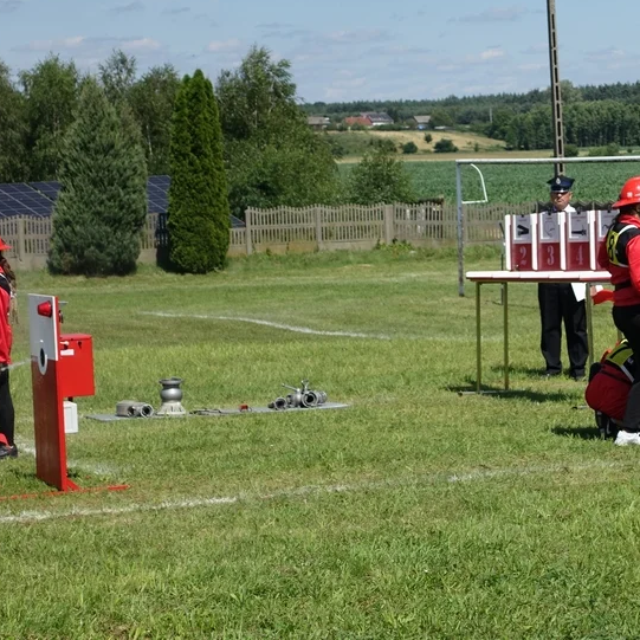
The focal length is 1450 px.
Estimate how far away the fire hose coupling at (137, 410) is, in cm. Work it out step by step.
Edge pixels: (115, 408), (154, 410)
Actual size ≈ 37.8 cm
Size in the image = sqrt((154 - 115)^2 + (410 - 408)^2) = 39 px
Depth = focal length * actual size / size in the image = 1450 * 37.8 / 39 = 1405.4 cm
